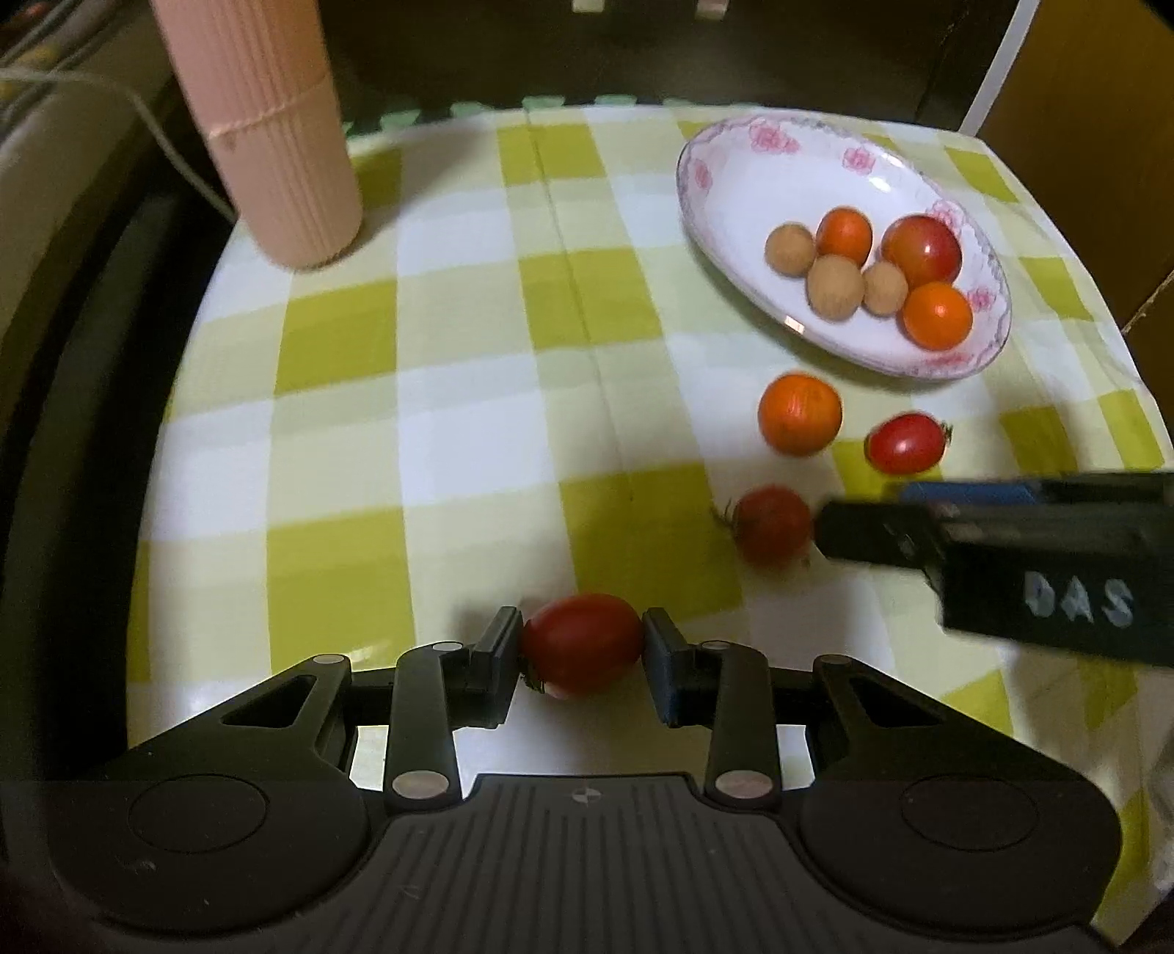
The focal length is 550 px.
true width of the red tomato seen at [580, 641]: 3.3 cm
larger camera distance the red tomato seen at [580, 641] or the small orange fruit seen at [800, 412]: the small orange fruit
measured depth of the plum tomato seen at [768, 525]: 17.3 cm
